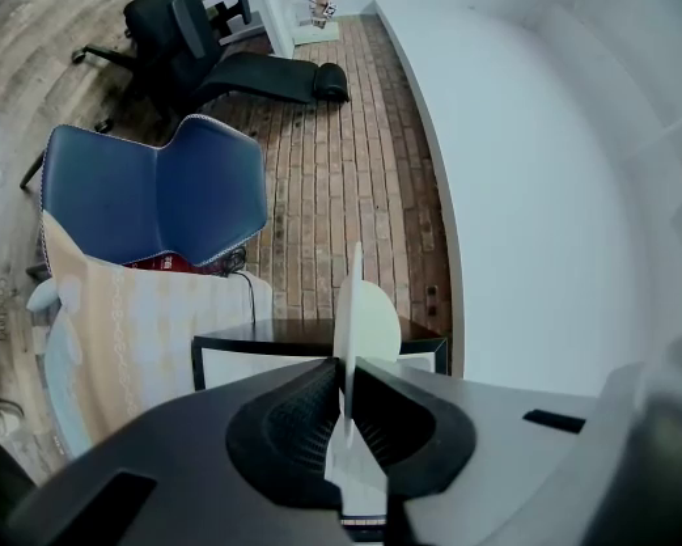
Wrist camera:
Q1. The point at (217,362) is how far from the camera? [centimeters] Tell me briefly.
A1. Somewhere near 31.7 centimeters.

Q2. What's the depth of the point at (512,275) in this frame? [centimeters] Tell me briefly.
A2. 53.9 centimeters from the camera.

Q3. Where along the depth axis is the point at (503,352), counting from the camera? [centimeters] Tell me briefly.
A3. 52.4 centimeters, roughly.

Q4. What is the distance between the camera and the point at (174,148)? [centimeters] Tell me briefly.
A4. 40.5 centimeters from the camera.

